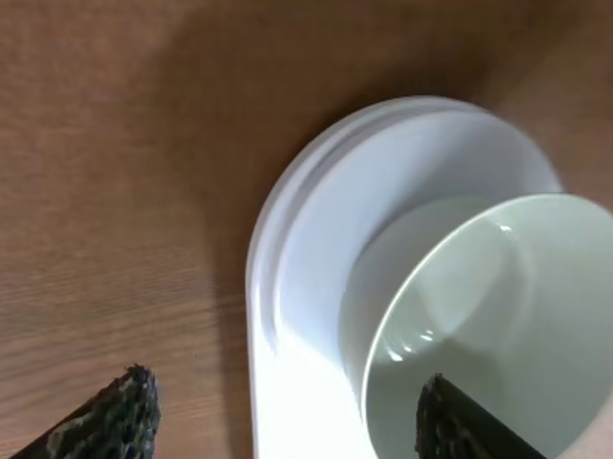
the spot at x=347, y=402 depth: 9 inches.
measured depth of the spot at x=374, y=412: 8 inches.
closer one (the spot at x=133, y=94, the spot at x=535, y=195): The spot at x=535, y=195.
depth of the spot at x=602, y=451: 14 inches.
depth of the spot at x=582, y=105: 11 inches.
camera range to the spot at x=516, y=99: 10 inches.
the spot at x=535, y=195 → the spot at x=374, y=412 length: 4 inches.
